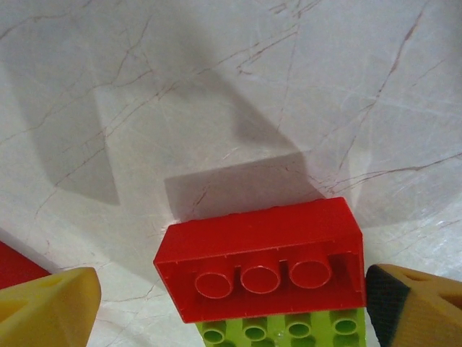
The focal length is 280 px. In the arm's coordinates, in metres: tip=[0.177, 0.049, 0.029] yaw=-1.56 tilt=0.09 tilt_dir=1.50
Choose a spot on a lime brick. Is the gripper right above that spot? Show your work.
Lime brick: at (289, 331)
Spot straight below the gripper: (232, 281)
Gap right in the image ≈ 0.021 m
Gap up in the image ≈ -0.023 m
Image right, in the arm's axes = (cos(yaw), sin(yaw)) = (cos(-1.56), sin(-1.56)) = (0.011, -1.000)
Image up, in the arm's axes = (-sin(yaw), cos(yaw)) = (1.000, 0.011)
Move = gap right × image right + gap up × image up = 0.021 × (0.011, -1.000) + (-0.023) × (1.000, 0.011) = (-0.023, -0.021) m
Goal = tip + move = (0.177, 0.049) + (-0.023, -0.021) = (0.154, 0.028) m
Length of the move = √((-0.023)² + (-0.021)²) = 0.031 m
Lined up (within 0.02 m)? 0.031 ≥ 0.02, so no
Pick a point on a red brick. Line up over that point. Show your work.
Red brick: at (260, 267)
Spot straight below the gripper: (232, 281)
Gap right in the image ≈ 0.009 m
Gap up in the image ≈ 0.009 m
Image right, in the arm's axes = (cos(yaw), sin(yaw)) = (cos(-1.56), sin(-1.56)) = (0.011, -1.000)
Image up, in the arm's axes = (-sin(yaw), cos(yaw)) = (1.000, 0.011)
Move = gap right × image right + gap up × image up = 0.009 × (0.011, -1.000) + 0.009 × (1.000, 0.011) = (0.009, -0.009) m
Goal = tip + move = (0.177, 0.049) + (0.009, -0.009) = (0.186, 0.040) m
Length of the move = √(0.009² + (-0.009)²) = 0.013 m
Already lined up (within 0.02 m)? 0.013 < 0.02, so yes
